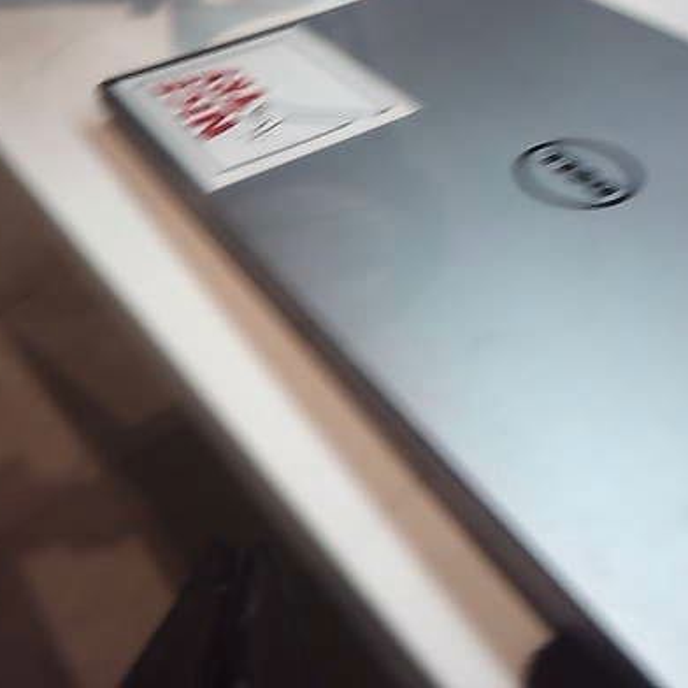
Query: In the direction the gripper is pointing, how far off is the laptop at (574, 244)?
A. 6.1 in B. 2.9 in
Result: A.
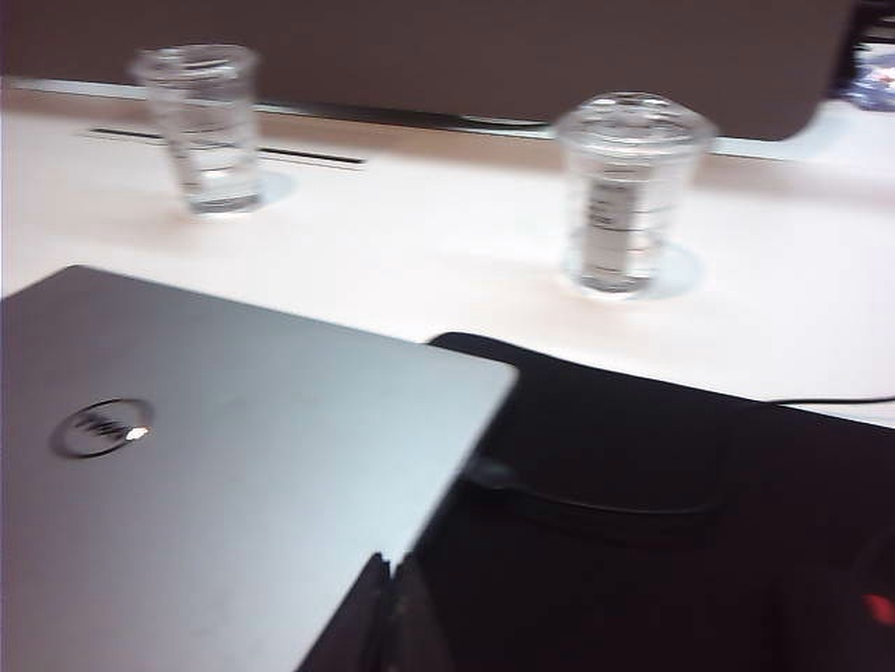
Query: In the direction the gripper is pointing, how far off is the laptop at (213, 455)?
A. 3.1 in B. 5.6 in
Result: B.
